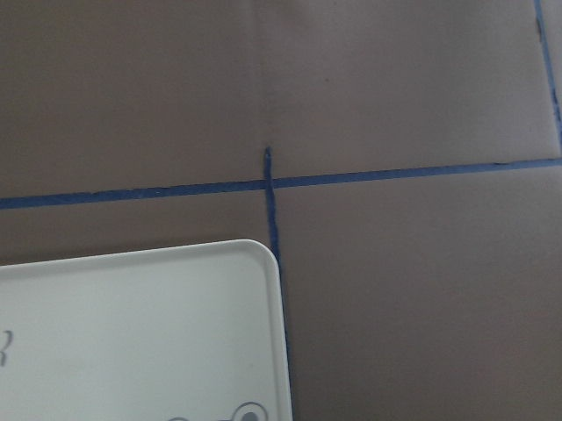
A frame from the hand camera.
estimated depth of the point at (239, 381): 39.7 cm.
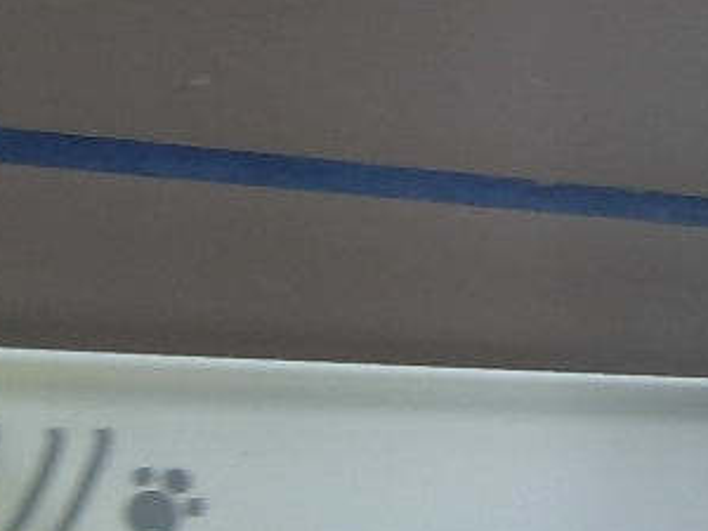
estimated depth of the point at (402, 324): 32.7 cm.
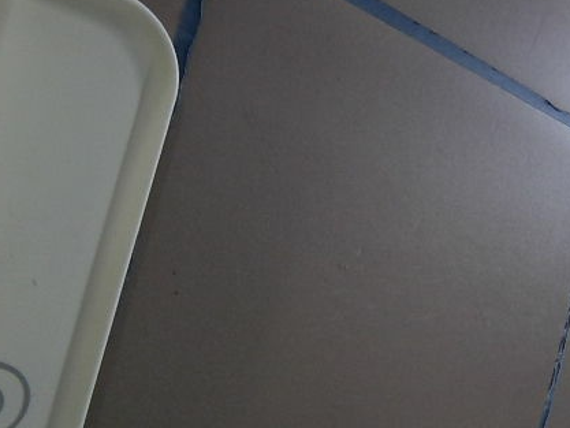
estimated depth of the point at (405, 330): 41.0 cm.
